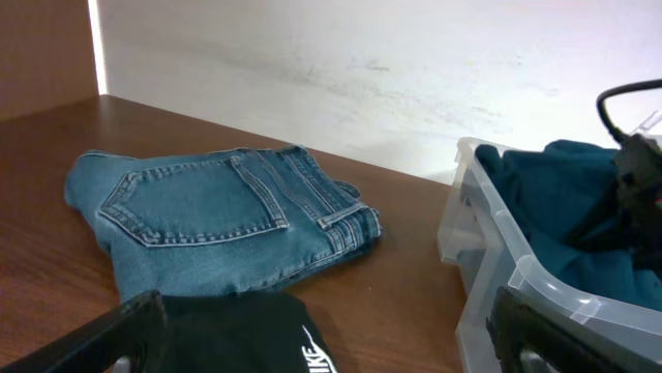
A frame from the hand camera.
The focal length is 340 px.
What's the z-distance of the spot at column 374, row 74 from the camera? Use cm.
approx. 56.5 cm
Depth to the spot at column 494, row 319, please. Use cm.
approx. 9.4 cm
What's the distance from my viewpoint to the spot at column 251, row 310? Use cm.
approx. 24.6 cm
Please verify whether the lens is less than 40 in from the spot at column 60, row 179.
yes
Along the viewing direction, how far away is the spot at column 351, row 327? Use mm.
approx. 303 mm
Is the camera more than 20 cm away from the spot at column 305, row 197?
yes
